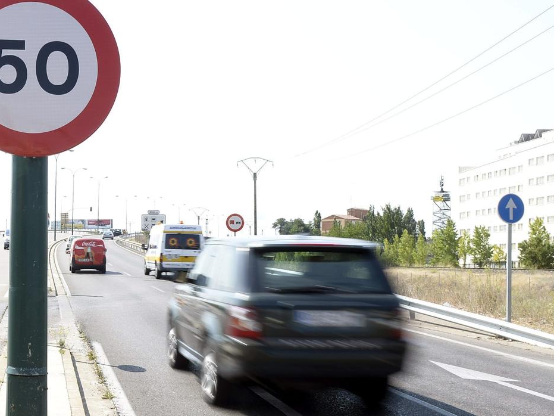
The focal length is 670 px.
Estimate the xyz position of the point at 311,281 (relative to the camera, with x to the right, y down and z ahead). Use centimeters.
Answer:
(34, 72, 656)

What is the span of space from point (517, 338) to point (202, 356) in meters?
7.78

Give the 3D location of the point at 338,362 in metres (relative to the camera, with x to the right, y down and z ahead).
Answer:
(0.58, 1.46, 6.33)

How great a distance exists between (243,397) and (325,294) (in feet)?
6.40

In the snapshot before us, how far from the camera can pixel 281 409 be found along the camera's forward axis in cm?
704

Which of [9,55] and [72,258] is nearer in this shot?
[9,55]

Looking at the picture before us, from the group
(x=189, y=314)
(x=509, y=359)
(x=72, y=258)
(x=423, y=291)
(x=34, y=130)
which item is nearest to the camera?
(x=34, y=130)

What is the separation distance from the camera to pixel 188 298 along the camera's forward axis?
828 cm

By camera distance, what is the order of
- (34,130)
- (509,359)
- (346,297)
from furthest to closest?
(509,359) → (346,297) → (34,130)

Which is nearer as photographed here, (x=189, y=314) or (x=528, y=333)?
(x=189, y=314)

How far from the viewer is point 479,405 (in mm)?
7314

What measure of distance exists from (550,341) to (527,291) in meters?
15.9

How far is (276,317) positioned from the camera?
6264mm

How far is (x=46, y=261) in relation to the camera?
245 centimetres

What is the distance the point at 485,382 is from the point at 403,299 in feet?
23.6

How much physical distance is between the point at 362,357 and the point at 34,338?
14.5ft

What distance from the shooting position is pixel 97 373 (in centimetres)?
860

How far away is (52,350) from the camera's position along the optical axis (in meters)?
9.93

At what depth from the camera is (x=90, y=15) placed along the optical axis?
250cm

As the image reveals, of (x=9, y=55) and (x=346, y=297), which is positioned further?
(x=346, y=297)

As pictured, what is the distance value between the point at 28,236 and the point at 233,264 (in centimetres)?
455

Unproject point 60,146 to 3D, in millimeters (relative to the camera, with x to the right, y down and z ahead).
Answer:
(-778, -221, 2428)

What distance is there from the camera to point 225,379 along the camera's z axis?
22.4 feet
